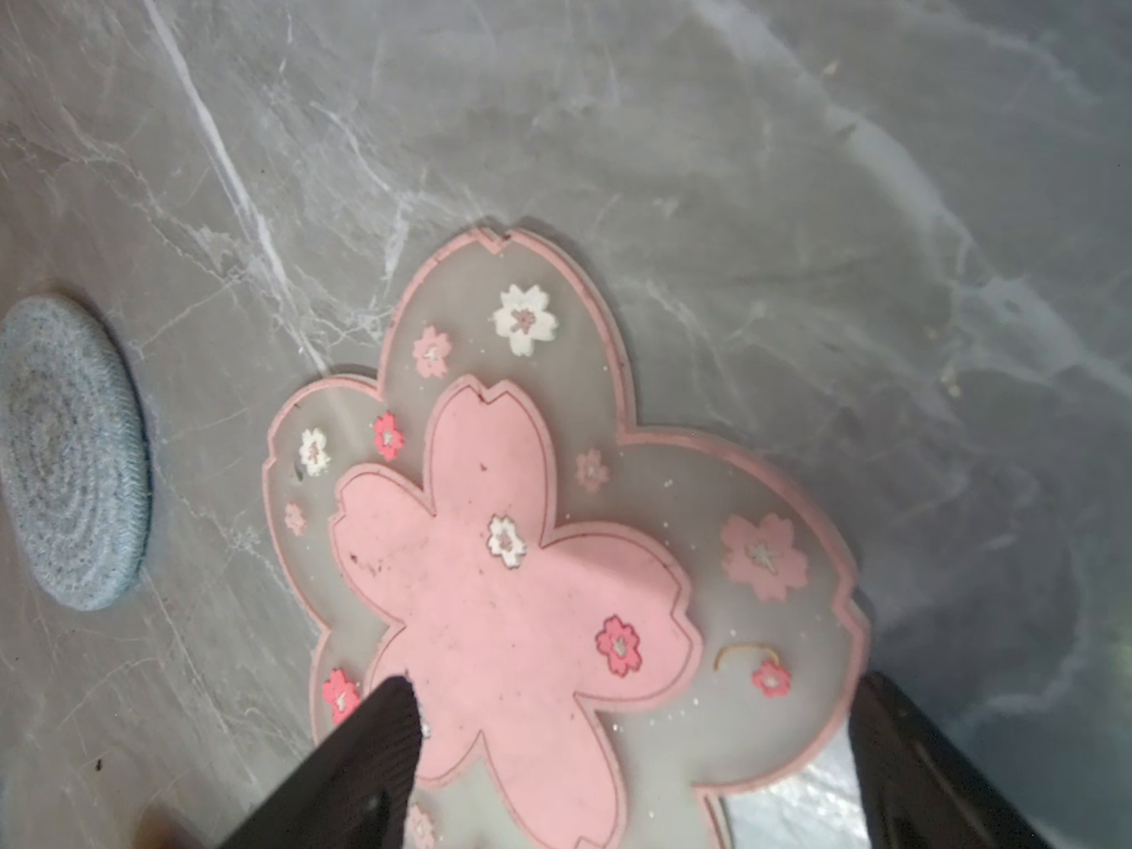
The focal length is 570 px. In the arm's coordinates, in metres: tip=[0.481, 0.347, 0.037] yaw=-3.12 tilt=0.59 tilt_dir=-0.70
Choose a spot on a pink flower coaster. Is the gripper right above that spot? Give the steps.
Pink flower coaster: at (513, 560)
Where the gripper would land: (669, 646)
Error right in the image ≈ -0.037 m
Error up in the image ≈ 0.011 m
Image right, in the arm's axes = (cos(yaw), sin(yaw)) = (cos(-3.12), sin(-3.12)) = (-1.000, -0.022)
Image up, in the arm's axes = (-sin(yaw), cos(yaw)) = (0.022, -1.000)
Move = error right * image right + error up * image up = -0.037 * (-1.000, -0.022) + 0.011 * (0.022, -1.000) = (0.037, -0.010) m
New position = tip + move = (0.481, 0.347) + (0.037, -0.010) = (0.518, 0.337) m
Length of the move = sqrt(0.037^2 + (-0.010)^2) = 0.038 m
Lined up (within 0.02 m)? 0.038 >= 0.02, so no
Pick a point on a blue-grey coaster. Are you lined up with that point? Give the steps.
Blue-grey coaster: at (65, 413)
Where the gripper would land: (669, 646)
Error right in the image ≈ -0.224 m
Error up in the image ≈ 0.031 m
Image right, in the arm's axes = (cos(yaw), sin(yaw)) = (cos(-3.12), sin(-3.12)) = (-1.000, -0.022)
Image up, in the arm's axes = (-sin(yaw), cos(yaw)) = (0.022, -1.000)
Move = error right * image right + error up * image up = -0.224 * (-1.000, -0.022) + 0.031 * (0.022, -1.000) = (0.225, -0.026) m
New position = tip + move = (0.481, 0.347) + (0.225, -0.026) = (0.706, 0.321) m
Length of the move = sqrt(0.225^2 + (-0.026)^2) = 0.226 m
Lined up (within 0.02 m)? 0.226 >= 0.02, so no
